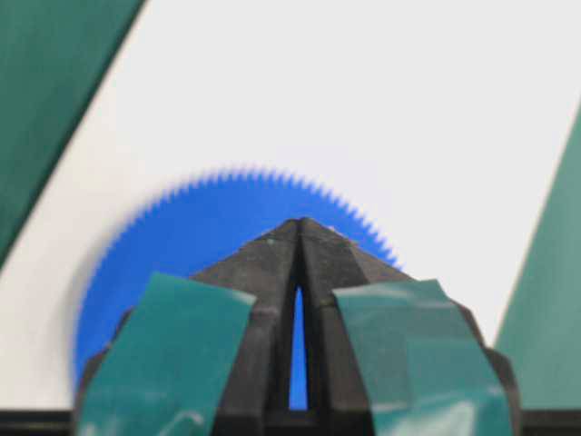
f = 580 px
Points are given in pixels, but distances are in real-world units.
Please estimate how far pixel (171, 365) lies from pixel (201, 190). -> 22.0 centimetres
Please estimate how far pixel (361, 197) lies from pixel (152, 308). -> 21.2 centimetres
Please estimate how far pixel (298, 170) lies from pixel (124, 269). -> 9.7 centimetres
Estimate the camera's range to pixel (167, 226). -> 28.1 centimetres
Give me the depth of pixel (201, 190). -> 28.6 centimetres
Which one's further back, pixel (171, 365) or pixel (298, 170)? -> pixel (298, 170)
